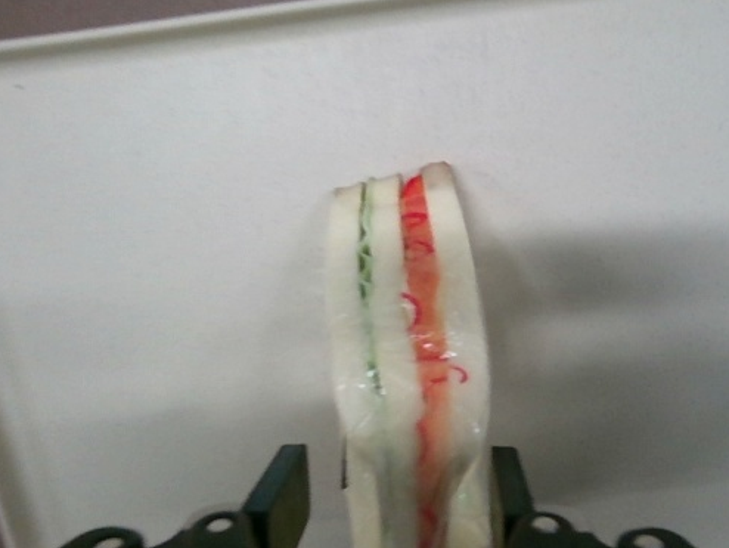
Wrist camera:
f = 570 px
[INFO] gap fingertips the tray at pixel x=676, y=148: 15.7 centimetres
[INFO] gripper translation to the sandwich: 0.2 centimetres right / 3.0 centimetres up / 0.1 centimetres forward
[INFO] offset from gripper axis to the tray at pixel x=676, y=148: 10.2 centimetres right / 9.5 centimetres up
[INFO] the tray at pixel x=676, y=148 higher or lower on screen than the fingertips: higher
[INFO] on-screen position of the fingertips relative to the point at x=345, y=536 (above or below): above
